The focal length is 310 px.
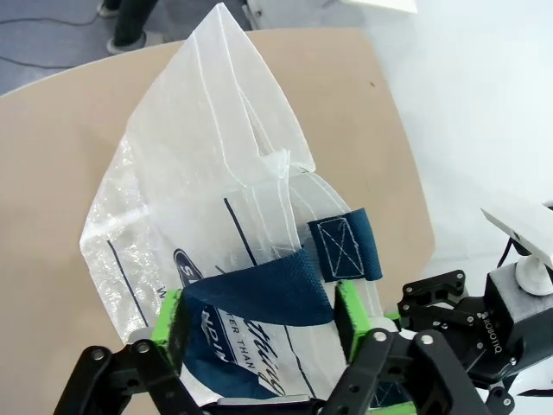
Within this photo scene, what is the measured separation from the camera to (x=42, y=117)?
10.19 inches

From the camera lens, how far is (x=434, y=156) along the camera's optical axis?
1.123 m

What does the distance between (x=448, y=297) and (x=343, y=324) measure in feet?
0.640

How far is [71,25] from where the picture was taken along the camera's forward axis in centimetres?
94.0

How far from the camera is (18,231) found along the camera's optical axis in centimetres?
24.2

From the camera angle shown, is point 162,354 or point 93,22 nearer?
point 162,354

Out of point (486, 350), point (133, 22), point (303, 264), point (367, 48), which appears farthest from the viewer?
point (133, 22)

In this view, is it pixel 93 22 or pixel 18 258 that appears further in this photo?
pixel 93 22

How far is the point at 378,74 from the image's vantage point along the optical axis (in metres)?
0.637

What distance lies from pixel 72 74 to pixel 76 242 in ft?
0.644

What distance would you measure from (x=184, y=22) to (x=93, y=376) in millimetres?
1431

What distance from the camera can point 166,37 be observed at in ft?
3.512

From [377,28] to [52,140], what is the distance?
121.2cm

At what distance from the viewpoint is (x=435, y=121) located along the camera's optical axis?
106.7 cm

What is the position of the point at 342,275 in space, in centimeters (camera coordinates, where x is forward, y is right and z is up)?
(13.9, 2.7, -2.3)

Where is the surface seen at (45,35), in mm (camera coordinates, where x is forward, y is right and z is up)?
(869, -1017, 809)

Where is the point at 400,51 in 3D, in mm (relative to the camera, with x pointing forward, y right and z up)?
(1027, 458, 671)

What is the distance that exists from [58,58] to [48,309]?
1230 mm

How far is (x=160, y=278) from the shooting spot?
12.58 inches

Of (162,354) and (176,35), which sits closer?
(162,354)

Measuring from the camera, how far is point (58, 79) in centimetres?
26.7

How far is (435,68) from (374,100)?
1.959 ft

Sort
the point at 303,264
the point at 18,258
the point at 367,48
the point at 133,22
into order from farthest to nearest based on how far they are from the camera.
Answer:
the point at 133,22, the point at 367,48, the point at 18,258, the point at 303,264
